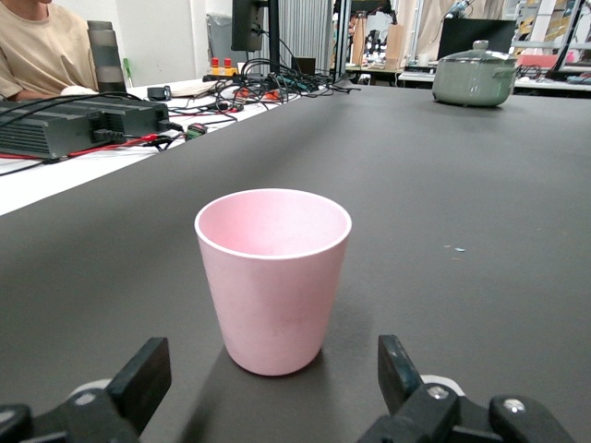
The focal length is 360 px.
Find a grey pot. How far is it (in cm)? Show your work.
Location: (475, 77)
Edges: (437, 68), (514, 78)
Size in the image = √((514 - 437)² + (78 - 68)²) = 78 px
True size ≈ 23.9 cm
Depth = focal length × true size / size in the image = 360 × 23.9 / 78 = 110.3 cm
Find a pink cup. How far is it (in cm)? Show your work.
Location: (273, 244)
Edges: (264, 189), (307, 363)
Size in the image = √((307 - 264)² + (363 - 189)²) = 179 px
True size ≈ 9.8 cm
Depth = focal length × true size / size in the image = 360 × 9.8 / 179 = 19.7 cm
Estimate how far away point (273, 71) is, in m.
1.39
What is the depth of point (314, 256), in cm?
14.5
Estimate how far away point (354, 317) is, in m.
0.23
